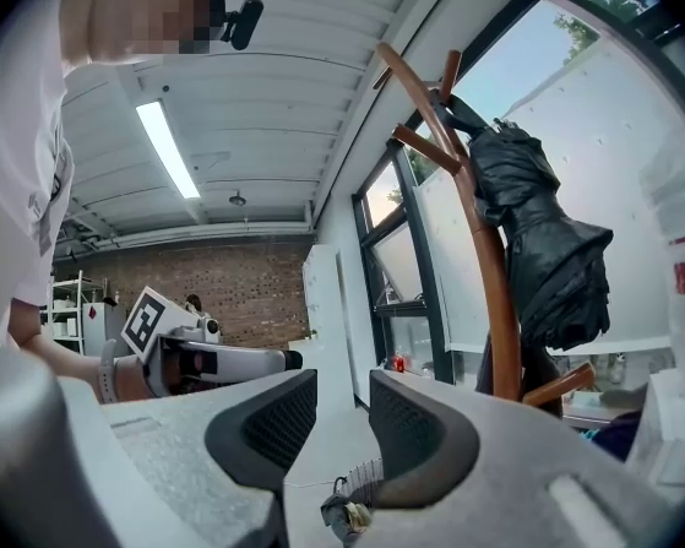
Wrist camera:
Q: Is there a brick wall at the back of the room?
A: Yes, there is a brick wall at the back.
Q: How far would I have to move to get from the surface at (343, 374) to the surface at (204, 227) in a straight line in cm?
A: about 321 cm
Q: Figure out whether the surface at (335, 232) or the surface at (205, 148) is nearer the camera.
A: the surface at (205, 148)
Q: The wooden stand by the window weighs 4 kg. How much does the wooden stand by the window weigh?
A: 4 kg
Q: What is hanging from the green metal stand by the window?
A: The stand is brown wood, not green metal; a black umbrella hangs from it.
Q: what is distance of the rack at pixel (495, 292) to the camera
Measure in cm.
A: about 16 cm
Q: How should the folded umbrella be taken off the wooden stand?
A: Hold it near its top and lift its strap clear of the peg before pulling it away.
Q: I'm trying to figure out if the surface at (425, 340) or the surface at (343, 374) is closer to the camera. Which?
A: the surface at (425, 340)
